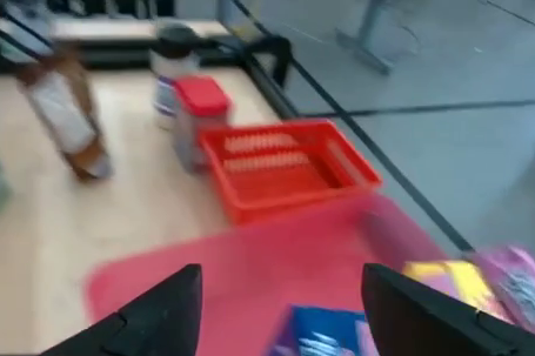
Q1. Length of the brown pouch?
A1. 12.2 centimetres.

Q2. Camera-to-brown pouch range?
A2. 31.7 centimetres.

